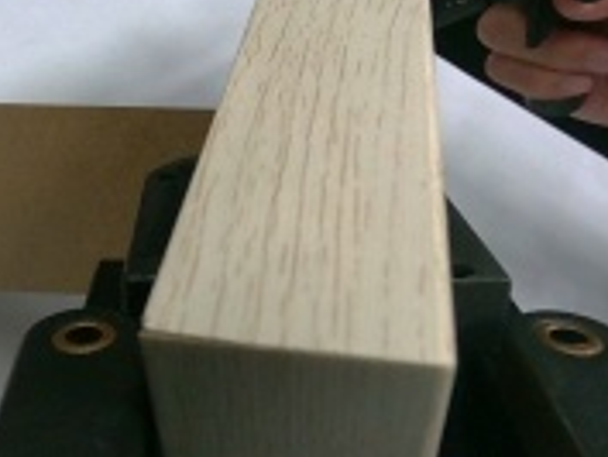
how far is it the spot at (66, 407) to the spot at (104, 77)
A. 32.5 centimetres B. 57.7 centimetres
A. 32.5 centimetres

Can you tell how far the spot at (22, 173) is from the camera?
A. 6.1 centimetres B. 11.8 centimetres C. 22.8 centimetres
C. 22.8 centimetres

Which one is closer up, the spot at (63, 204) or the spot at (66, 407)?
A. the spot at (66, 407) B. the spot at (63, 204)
A. the spot at (66, 407)

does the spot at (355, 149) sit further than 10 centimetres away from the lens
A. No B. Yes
A. No

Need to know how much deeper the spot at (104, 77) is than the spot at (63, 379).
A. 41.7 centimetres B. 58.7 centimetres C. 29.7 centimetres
C. 29.7 centimetres

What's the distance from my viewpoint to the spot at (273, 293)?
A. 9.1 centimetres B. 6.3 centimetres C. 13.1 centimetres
B. 6.3 centimetres

